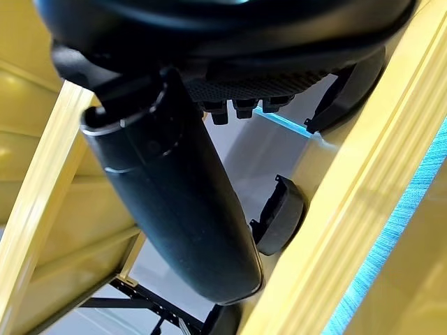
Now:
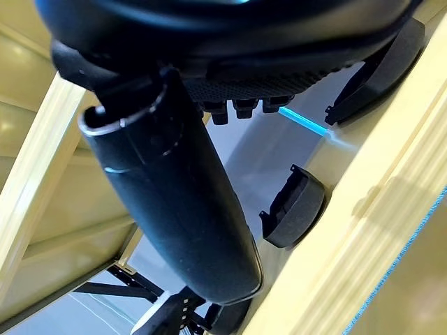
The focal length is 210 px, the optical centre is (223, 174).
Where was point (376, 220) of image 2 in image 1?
[342, 229]
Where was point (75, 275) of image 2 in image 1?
[78, 291]
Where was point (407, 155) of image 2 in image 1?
[365, 171]
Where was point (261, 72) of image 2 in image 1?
on the gripper
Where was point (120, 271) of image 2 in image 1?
[122, 283]
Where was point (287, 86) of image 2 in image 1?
on the gripper
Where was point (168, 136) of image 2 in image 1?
on the gripper
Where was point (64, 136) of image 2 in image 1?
[65, 168]
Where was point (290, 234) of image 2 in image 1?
[276, 241]
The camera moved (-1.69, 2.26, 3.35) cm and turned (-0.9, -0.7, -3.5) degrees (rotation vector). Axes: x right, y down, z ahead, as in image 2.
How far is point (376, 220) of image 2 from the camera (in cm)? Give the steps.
Match in image 1: (342, 229)
Lens distortion: small
Without the rotation = (342, 229) rotated by (0.9, 0.7, 3.5) degrees = (341, 233)
Disparity in x = 341 - 376 = -35 px
Pixels from centre = 341 - 223 = 118 px
Depth = (focal length × move right - pixels from centre × move ahead) / disparity = (210 × (-1.69) - 118 × 3.35) / (-35) = (-354.9 - 395.3) / (-35) = -750.2 / (-35) = 21.4 cm
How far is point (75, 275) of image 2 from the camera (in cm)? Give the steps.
Match in image 1: (78, 291)
Lens distortion: small
Without the rotation = (78, 291) rotated by (0.9, 0.7, 3.5) degrees = (76, 277)
Disparity in y = 277 - 275 = 2 px, too small to triangulate
Depth by eye ≈ 59.0 cm
